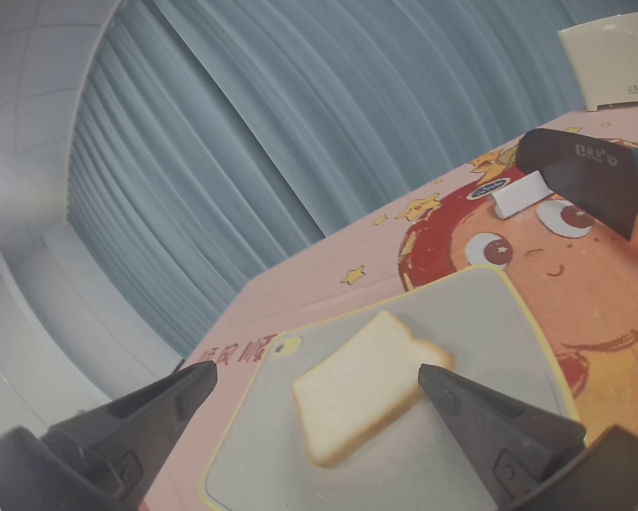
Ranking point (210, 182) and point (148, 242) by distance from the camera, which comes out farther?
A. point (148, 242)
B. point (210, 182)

A. point (148, 242)

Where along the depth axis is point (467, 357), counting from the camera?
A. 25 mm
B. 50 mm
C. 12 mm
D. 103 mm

D. 103 mm

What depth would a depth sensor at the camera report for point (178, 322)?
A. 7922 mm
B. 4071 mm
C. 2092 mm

C. 2092 mm

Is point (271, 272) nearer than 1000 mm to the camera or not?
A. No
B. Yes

B. Yes

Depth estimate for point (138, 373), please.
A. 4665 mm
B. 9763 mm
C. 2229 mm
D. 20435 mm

C. 2229 mm

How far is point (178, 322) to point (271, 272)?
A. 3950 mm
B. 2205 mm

B. 2205 mm

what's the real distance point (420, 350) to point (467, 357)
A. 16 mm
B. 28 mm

B. 28 mm

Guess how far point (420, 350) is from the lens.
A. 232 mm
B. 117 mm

B. 117 mm

